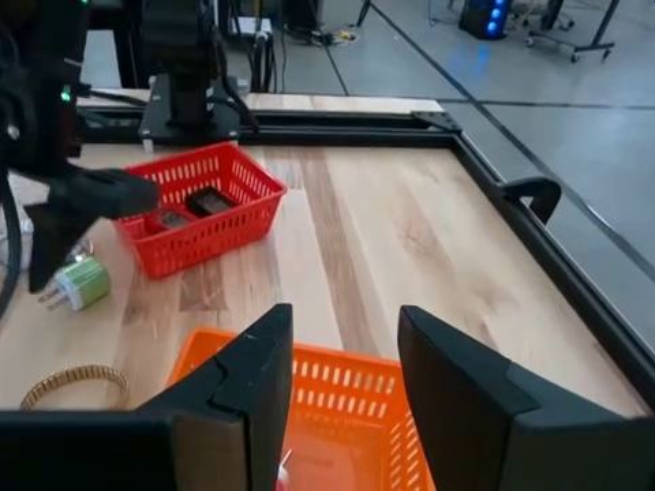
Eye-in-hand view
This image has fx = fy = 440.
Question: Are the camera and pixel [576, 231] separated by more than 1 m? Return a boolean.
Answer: true

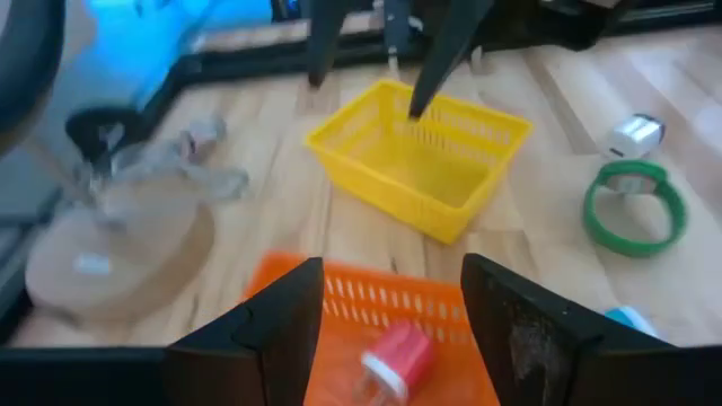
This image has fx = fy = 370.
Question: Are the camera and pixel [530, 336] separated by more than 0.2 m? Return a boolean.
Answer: false

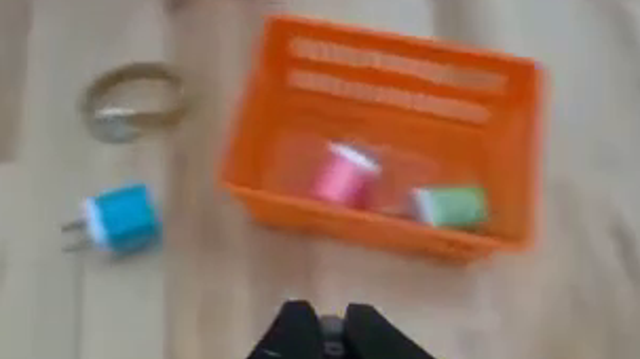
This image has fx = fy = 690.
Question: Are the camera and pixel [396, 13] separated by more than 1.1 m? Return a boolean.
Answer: false

